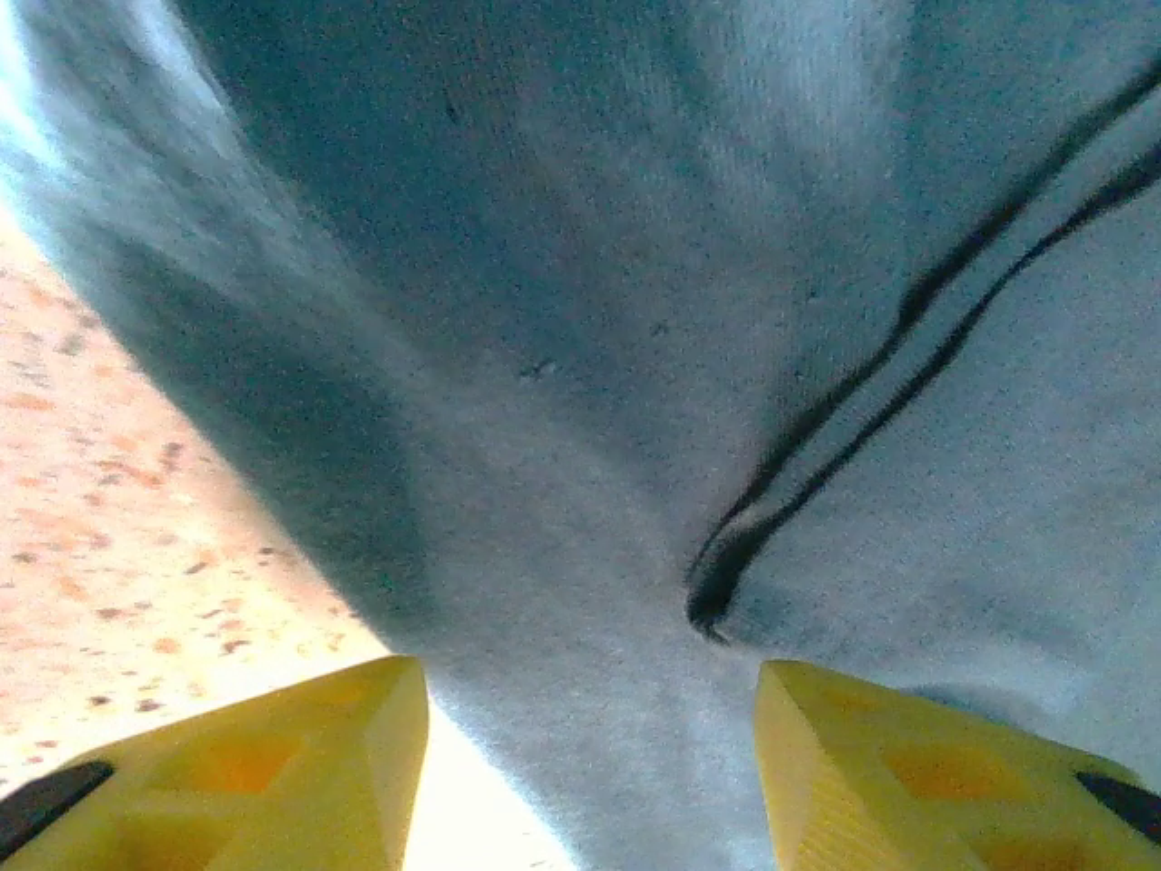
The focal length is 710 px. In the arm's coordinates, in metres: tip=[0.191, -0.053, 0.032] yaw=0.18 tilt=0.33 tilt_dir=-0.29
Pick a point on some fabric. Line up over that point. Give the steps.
Fabric: pixel (663, 345)
Going straight down, the gripper lands at: (547, 569)
Gap right in the picture ~ 0.016 m
Gap up in the picture ~ 0.039 m
Picture right, in the arm's axes = (cos(yaw), sin(yaw)) = (cos(0.18), sin(0.18)) = (0.984, 0.179)
Picture up, in the arm's axes = (-sin(yaw), cos(yaw)) = (-0.179, 0.984)
Move = gap right * picture right + gap up * picture up = 0.016 * (0.984, 0.179) + 0.039 * (-0.179, 0.984) = (0.009, 0.041) m
New position = tip + move = (0.191, -0.053) + (0.009, 0.041) = (0.200, -0.012) m
Distance to move = sqrt(0.009**2 + 0.041**2) = 0.042 m
Already lined up (within 0.02 m)? 0.042 >= 0.02, so no
